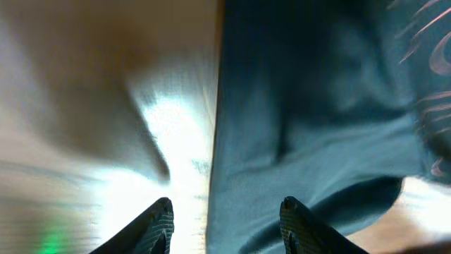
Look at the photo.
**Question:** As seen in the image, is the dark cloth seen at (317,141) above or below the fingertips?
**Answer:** In the image, the dark cloth seen at (317,141) is above the fingertips.

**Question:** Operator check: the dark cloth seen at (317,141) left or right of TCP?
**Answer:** The dark cloth seen at (317,141)? right.

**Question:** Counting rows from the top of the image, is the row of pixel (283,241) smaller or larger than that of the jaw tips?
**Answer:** The row number is larger for pixel (283,241).

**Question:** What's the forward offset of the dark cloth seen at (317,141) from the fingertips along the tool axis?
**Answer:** The dark cloth seen at (317,141) is 1.2 inches ahead.

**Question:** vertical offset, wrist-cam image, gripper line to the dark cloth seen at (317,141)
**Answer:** It's 0.6 inches up.

